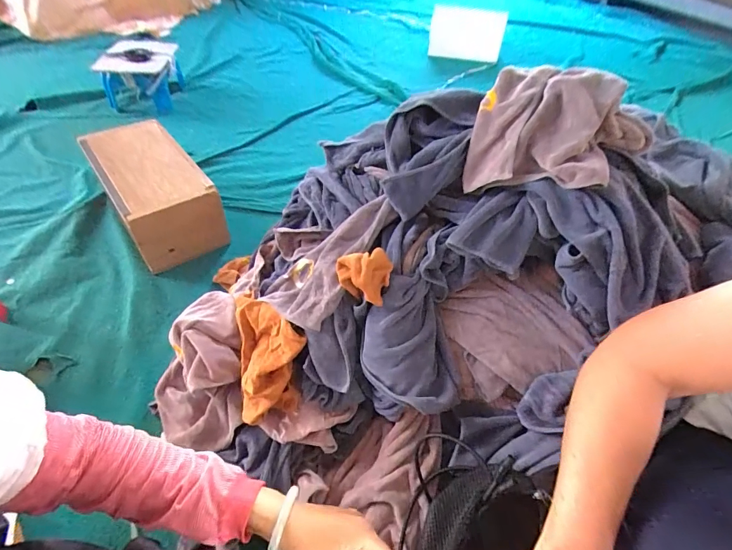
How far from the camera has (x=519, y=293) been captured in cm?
51.5

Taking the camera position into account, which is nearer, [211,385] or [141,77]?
[211,385]

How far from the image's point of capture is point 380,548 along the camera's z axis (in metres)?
0.36

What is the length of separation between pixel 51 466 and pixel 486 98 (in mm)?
591

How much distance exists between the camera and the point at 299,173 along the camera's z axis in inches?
47.26

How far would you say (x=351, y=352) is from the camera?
0.52 metres

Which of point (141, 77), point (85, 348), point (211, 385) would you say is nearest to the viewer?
point (211, 385)

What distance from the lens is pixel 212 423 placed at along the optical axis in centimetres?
60.6

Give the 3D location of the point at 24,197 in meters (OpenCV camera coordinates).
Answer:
(-0.959, -0.218, 1.050)

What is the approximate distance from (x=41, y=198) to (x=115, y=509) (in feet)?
3.53

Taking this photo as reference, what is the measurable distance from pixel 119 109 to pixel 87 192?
580 mm

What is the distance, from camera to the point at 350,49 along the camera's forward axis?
194.5cm

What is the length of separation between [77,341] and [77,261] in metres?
0.24

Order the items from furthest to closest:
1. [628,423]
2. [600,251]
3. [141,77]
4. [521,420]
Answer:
[141,77] > [521,420] > [600,251] > [628,423]

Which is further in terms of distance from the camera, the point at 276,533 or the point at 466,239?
the point at 466,239

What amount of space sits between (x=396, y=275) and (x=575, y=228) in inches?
8.86

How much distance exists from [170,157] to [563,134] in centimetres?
84.5

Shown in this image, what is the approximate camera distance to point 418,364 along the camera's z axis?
1.628ft

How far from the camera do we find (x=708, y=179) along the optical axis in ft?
1.78

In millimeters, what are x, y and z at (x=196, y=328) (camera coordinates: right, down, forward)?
(-272, 85, 600)

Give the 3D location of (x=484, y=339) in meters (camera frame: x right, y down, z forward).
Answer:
(0.160, 0.087, 0.504)

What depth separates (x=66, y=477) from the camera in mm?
313
